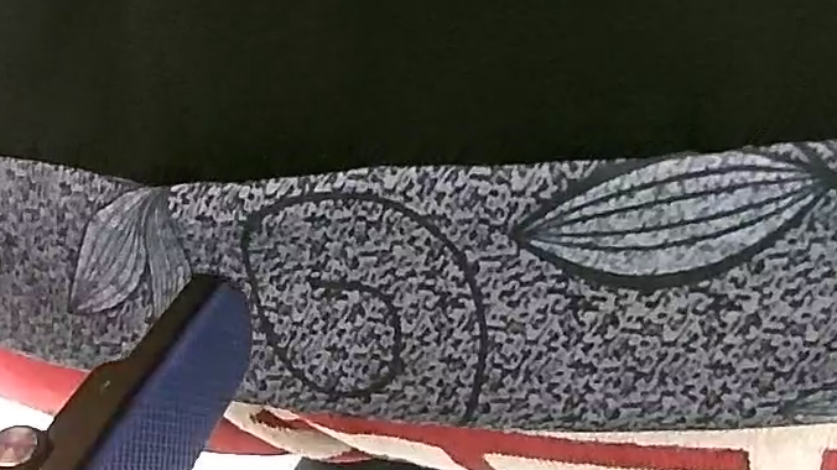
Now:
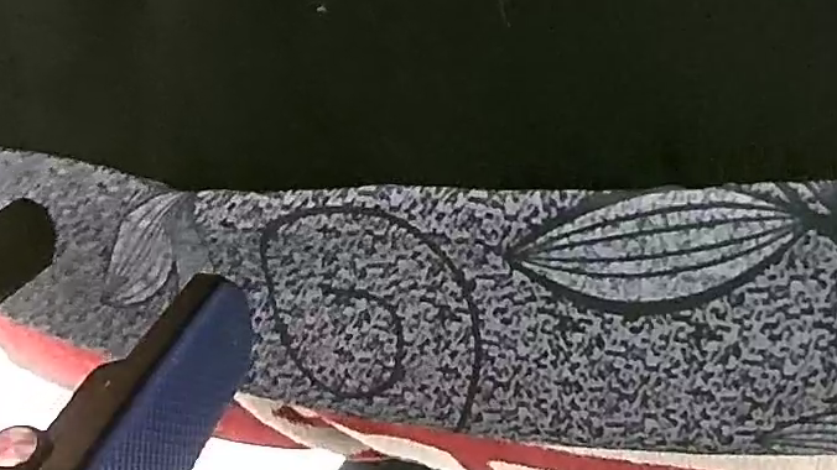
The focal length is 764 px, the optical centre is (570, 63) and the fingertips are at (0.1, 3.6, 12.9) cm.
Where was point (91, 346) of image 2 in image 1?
[59, 359]
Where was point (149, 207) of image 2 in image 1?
[117, 205]
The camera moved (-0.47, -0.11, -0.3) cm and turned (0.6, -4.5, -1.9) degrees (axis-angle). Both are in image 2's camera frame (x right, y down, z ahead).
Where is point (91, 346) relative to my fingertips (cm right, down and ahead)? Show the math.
Match in image 1: (59, 359)
Lens distortion: too large to triangulate
Estimated depth ~ 16.1 cm
Right of the camera ~ -12.6 cm
Down from the camera ~ 7.4 cm
Offset = (right, down, depth) - fingertips = (-12.6, 7.4, 16.1) - (0.1, 3.6, 12.9) = (-12.7, 3.8, 3.2) cm
Is that point where the fingertips would close? no
